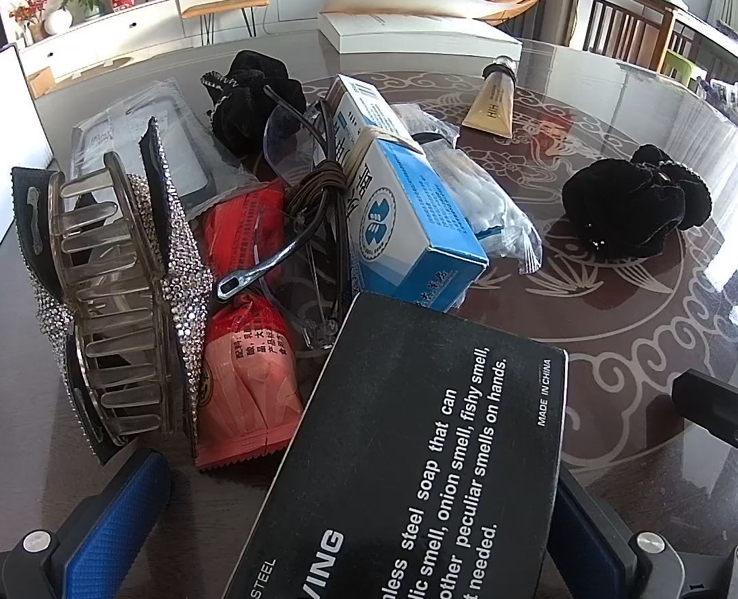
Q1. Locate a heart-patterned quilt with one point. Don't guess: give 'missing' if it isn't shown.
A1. missing

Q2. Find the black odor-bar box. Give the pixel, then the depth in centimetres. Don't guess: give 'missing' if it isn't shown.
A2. 393,515, 7.0 cm

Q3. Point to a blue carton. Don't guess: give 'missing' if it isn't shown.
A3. 407,224

